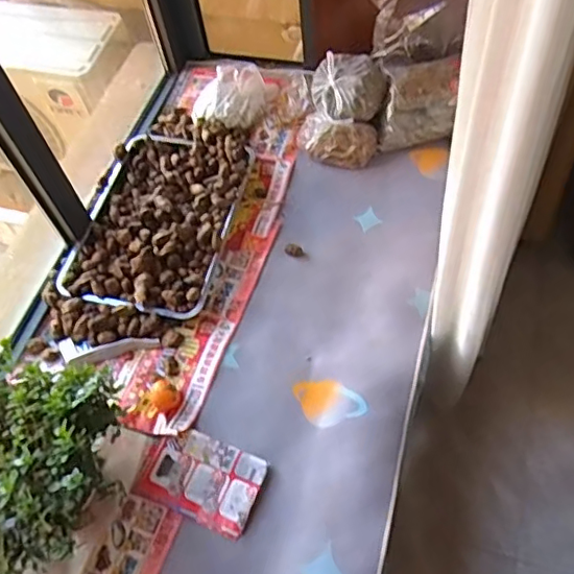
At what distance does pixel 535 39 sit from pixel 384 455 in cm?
72.2

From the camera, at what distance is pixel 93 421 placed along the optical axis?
3.302 ft

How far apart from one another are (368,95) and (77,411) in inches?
38.55

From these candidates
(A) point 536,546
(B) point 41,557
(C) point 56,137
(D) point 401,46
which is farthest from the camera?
(C) point 56,137

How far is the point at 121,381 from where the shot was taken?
1218 millimetres

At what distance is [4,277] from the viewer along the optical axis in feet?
4.764

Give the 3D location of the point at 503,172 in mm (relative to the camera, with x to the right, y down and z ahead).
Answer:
(292, -154, 792)

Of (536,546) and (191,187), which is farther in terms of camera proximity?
(191,187)

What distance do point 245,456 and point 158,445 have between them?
0.559 ft

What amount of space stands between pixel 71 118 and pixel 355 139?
1.419 meters

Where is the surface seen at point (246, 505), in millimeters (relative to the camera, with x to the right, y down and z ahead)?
(-73, 395, 1061)

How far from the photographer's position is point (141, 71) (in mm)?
1892

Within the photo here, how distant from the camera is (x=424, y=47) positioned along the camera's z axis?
4.727ft

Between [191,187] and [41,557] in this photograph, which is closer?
[41,557]

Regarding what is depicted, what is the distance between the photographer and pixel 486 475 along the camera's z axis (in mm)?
1335

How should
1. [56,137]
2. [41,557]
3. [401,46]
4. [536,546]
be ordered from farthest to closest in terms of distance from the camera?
1. [56,137]
2. [401,46]
3. [536,546]
4. [41,557]

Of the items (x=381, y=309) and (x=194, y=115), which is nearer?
(x=381, y=309)

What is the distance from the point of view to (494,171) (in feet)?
2.652

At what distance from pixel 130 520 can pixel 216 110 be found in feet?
3.345

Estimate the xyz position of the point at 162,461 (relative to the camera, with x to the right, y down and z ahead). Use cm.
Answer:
(-23.6, 33.0, 110.9)

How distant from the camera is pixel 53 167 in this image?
1.263 m

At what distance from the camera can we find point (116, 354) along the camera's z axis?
4.062 ft

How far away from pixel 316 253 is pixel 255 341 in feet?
0.895
